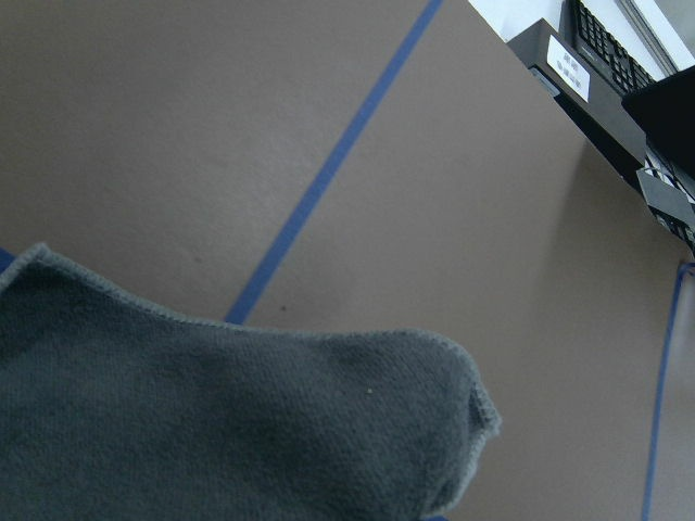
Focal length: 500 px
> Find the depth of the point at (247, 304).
26.8 cm
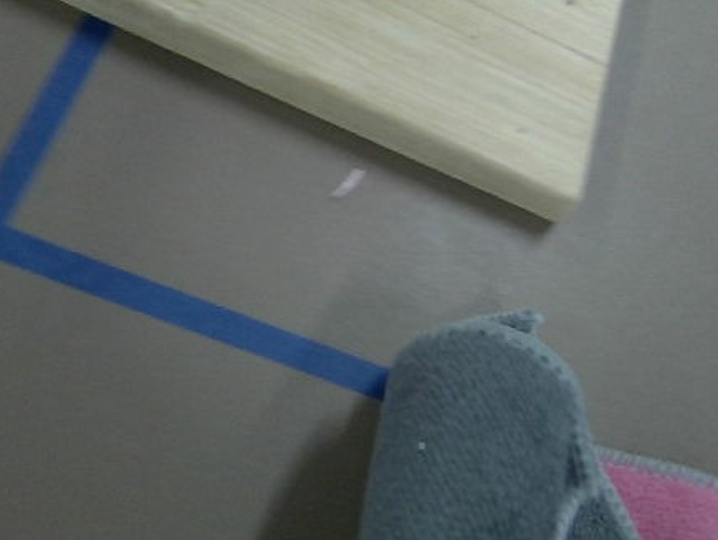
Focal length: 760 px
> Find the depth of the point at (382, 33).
25.9 cm
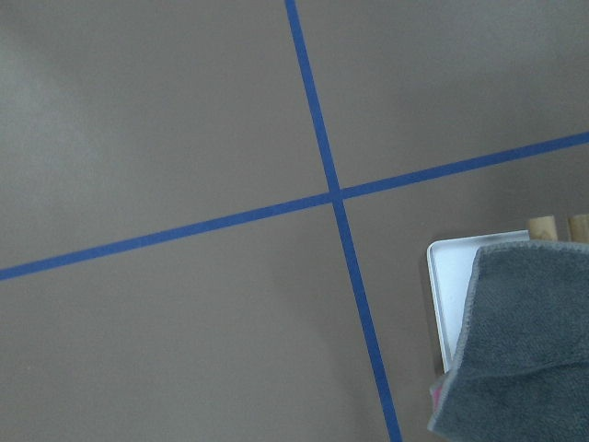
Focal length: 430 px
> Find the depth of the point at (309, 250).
39.1 cm
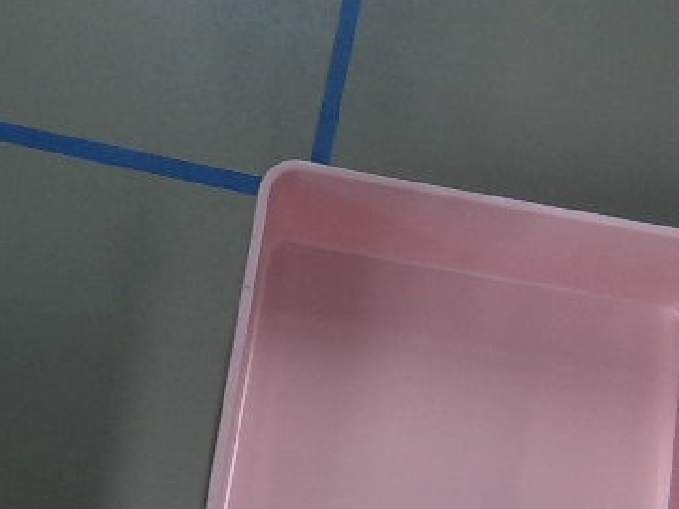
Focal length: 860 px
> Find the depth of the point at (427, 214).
38.0 cm
